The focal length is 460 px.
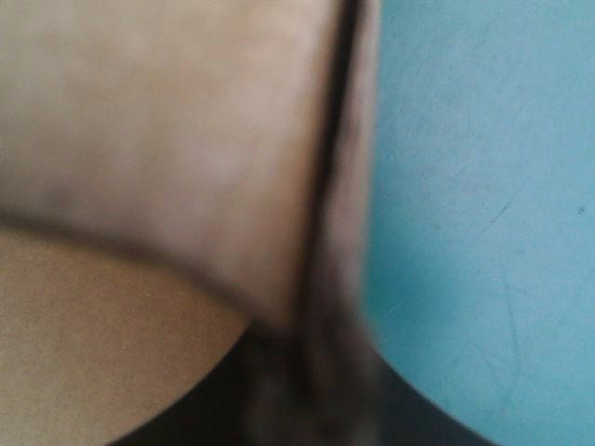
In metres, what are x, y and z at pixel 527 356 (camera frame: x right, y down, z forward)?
(0.124, 0.083, 0.249)

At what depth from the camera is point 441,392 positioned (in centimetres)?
25.7

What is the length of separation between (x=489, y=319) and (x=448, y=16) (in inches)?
6.83

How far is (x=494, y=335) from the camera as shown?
0.253 m

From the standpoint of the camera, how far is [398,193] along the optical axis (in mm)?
267

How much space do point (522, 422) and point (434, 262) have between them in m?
0.096

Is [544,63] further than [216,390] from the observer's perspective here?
Yes

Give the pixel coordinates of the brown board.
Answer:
(168, 139)

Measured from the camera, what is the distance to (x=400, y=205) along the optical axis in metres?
0.266

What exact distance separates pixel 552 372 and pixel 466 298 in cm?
5.7

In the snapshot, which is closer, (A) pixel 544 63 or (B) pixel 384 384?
(B) pixel 384 384

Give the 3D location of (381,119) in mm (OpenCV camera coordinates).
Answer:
(50, -48, 271)

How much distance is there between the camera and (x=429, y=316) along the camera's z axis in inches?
10.24

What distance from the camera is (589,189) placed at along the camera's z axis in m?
0.247

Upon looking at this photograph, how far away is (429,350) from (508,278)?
0.059 m

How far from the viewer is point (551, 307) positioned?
0.248 m

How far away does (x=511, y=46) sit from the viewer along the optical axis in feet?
0.855

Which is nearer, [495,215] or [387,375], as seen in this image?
[387,375]
